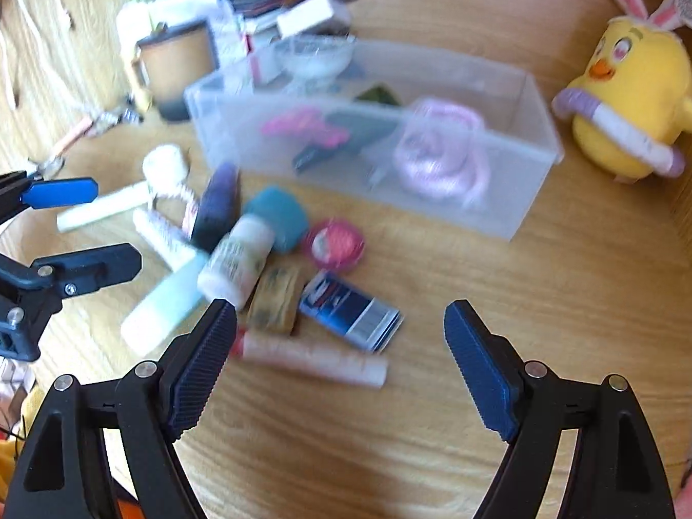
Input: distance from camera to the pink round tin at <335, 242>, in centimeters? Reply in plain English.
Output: Relative to the camera, the pink round tin at <335, 242> sits at a depth of 18.4 centimeters.
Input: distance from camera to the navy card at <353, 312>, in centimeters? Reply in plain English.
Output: Relative to the camera, the navy card at <353, 312> sits at a depth of 15.7 centimeters.
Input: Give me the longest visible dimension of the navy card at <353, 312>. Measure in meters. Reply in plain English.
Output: End to end, the navy card at <353, 312> spans about 0.052 meters.
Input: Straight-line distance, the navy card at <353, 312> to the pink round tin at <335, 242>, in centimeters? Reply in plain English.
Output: In the real scene, the navy card at <353, 312> and the pink round tin at <335, 242> are separated by 4.4 centimeters, point to point.
